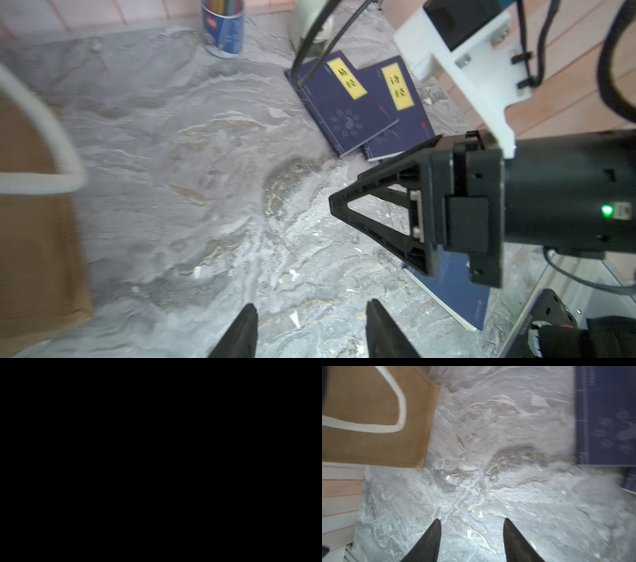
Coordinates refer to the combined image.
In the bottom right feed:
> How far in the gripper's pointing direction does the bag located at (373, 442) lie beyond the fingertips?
0.158m ahead.
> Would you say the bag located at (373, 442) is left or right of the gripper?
Left for the bag located at (373, 442).
